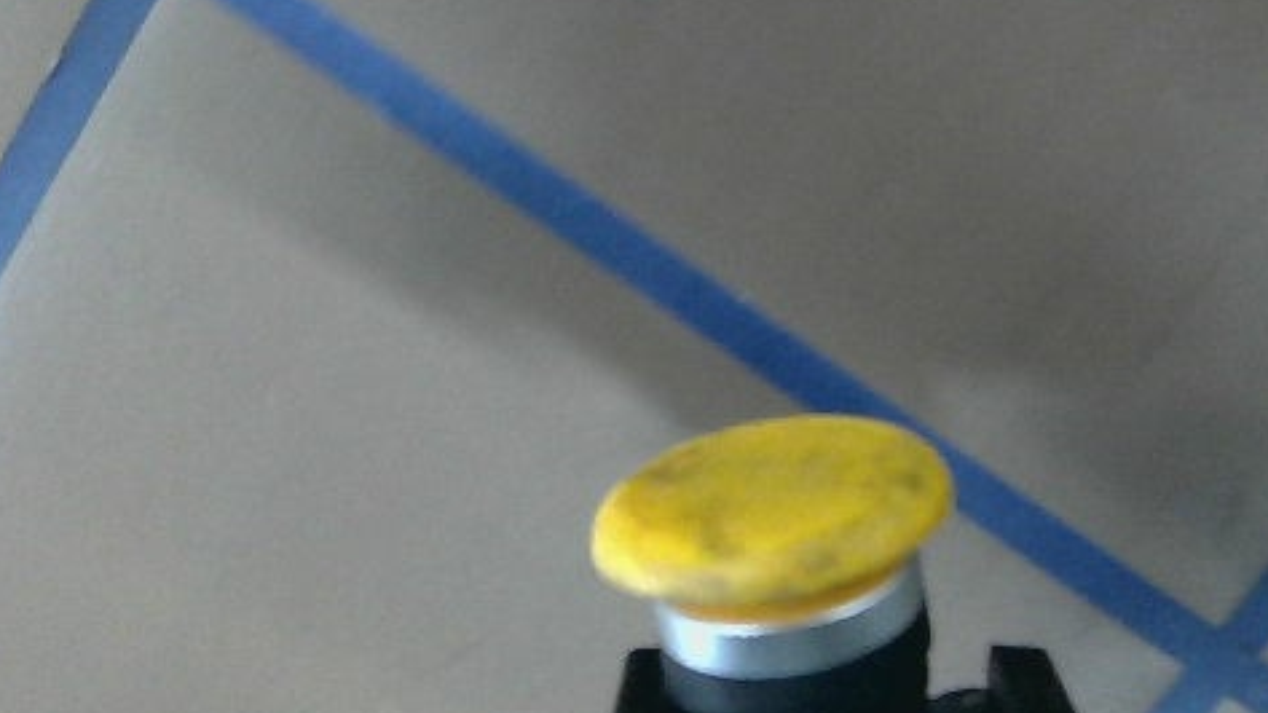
How much is the width of the yellow-capped button? No need to be exact.
41 millimetres.
